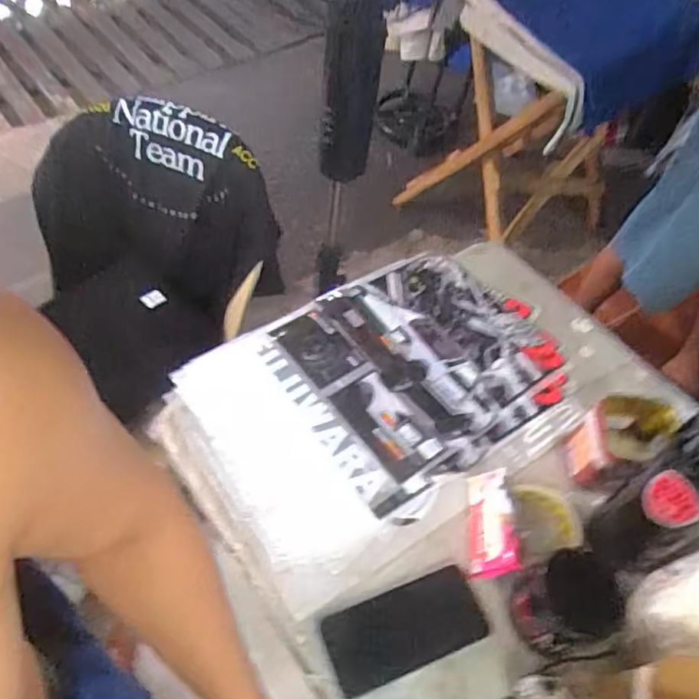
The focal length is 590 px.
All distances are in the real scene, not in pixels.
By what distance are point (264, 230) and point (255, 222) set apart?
0.022 meters

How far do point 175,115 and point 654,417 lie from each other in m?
0.847

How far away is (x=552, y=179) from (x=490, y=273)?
130.0 centimetres

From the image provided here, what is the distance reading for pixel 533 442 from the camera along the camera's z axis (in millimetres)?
762

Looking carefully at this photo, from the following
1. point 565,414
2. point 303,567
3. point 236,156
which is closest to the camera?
point 303,567

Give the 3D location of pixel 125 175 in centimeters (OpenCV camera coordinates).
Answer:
(-40.5, -31.4, 105.8)

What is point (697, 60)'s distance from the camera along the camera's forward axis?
192.1 centimetres

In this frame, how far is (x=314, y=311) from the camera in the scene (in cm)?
84.1

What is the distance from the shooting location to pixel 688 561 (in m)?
0.595

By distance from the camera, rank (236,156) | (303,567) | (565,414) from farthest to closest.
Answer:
(236,156) → (565,414) → (303,567)

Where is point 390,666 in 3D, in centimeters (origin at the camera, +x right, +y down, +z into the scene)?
(3.9, 31.0, 58.1)

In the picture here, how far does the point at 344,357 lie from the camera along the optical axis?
80.0cm

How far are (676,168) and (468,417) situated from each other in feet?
2.959

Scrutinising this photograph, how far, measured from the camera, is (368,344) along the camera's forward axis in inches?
32.27

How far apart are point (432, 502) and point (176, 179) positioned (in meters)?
0.717

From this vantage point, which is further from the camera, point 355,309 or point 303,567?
point 355,309

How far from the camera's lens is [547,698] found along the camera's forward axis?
57.0 centimetres

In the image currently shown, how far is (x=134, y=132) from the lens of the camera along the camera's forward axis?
101.6cm

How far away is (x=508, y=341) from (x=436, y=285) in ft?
0.446

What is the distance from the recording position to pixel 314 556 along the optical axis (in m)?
0.633

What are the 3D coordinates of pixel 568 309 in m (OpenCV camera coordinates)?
(0.328, -0.060, 0.906)

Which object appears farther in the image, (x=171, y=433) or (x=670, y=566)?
(x=171, y=433)
